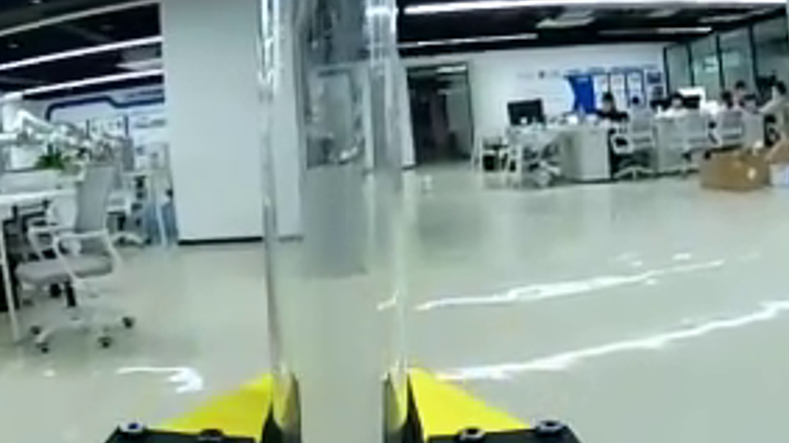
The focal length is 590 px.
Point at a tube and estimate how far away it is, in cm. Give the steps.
Pixel: (330, 93)
Endpoints: (266, 253), (400, 250)
Size in pixels = sqrt((400 - 266)**2 + (253 - 250)**2) = 134 px
True size ~ 2.3 cm
Depth = focal length * true size / size in pixels = 590 * 2.3 / 134 = 10.1 cm
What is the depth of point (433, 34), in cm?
535.9
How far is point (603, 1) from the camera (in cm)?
513.7
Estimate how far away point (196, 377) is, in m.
2.288
